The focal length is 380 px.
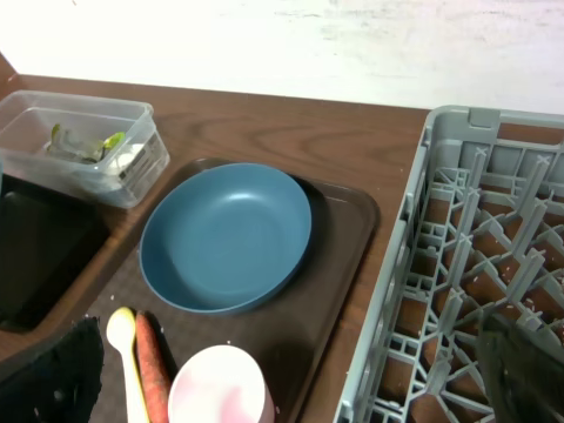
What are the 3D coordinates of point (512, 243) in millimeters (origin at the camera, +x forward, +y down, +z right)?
(384, 33, 234)

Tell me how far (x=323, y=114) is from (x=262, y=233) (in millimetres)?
237

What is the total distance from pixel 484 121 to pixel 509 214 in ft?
0.339

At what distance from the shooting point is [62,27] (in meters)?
0.739

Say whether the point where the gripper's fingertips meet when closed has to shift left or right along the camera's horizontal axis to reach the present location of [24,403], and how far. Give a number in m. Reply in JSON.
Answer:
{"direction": "left", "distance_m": 0.048}

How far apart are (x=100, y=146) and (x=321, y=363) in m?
0.451

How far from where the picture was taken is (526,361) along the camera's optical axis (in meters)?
0.073

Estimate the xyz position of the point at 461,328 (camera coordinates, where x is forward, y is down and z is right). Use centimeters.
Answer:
(35.4, 10.9, 16.7)

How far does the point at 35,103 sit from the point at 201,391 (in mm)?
613

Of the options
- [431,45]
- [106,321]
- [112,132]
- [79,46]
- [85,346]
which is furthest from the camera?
[79,46]

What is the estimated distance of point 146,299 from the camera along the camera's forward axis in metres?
0.453

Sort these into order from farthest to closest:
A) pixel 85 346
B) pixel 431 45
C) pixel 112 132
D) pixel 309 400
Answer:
pixel 112 132 > pixel 431 45 > pixel 309 400 > pixel 85 346

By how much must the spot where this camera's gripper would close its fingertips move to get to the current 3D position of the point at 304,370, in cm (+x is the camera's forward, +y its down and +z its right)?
(27.2, 11.9, 2.2)

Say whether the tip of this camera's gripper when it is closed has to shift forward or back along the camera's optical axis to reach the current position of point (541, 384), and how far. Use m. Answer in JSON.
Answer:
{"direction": "back", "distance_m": 0.026}

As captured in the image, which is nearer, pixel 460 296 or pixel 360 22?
pixel 460 296

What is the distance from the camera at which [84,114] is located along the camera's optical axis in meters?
0.615

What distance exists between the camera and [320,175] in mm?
521

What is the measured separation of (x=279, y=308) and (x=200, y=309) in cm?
8.3

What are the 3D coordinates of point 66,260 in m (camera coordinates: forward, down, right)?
(0.478, 0.061, -0.272)

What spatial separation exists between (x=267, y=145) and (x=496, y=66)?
0.322m

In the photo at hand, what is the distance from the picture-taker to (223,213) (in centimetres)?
50.4

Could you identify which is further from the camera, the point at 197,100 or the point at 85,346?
the point at 197,100

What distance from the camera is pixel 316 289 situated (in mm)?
417

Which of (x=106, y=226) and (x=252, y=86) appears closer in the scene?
(x=106, y=226)

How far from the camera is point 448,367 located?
0.329 meters

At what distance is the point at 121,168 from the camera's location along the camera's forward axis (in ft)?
1.660

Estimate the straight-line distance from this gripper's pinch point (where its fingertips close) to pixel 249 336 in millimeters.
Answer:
321
